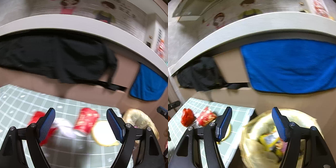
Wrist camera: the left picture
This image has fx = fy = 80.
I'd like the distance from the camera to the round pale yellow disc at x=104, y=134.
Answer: 22.6 centimetres
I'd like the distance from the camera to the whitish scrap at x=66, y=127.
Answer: 22.6 centimetres
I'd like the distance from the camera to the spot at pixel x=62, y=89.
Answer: 33.1 centimetres
